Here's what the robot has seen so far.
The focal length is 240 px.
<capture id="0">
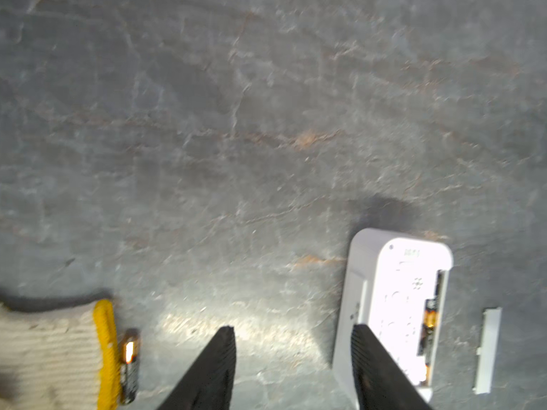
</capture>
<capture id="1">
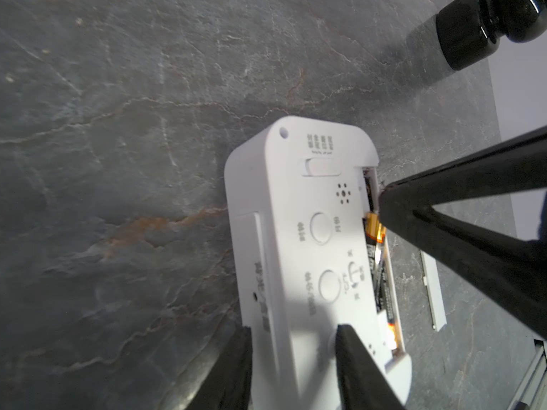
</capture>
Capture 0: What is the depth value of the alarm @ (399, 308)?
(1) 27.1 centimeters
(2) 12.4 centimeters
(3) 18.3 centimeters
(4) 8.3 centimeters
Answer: (3) 18.3 centimeters
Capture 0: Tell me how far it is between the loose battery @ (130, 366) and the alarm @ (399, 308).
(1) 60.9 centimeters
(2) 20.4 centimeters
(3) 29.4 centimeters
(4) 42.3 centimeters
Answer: (2) 20.4 centimeters
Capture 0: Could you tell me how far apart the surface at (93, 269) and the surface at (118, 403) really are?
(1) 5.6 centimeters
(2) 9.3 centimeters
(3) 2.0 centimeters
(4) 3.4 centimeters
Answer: (2) 9.3 centimeters
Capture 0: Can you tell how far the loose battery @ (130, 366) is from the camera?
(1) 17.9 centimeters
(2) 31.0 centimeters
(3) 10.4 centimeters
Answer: (1) 17.9 centimeters
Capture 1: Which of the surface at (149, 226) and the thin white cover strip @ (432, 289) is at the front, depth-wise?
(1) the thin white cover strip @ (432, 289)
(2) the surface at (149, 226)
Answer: (2) the surface at (149, 226)
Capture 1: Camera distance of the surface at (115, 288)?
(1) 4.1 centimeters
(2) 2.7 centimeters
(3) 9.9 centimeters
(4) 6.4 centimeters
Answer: (3) 9.9 centimeters
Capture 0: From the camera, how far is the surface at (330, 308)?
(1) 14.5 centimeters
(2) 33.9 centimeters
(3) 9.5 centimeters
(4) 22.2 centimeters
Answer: (4) 22.2 centimeters
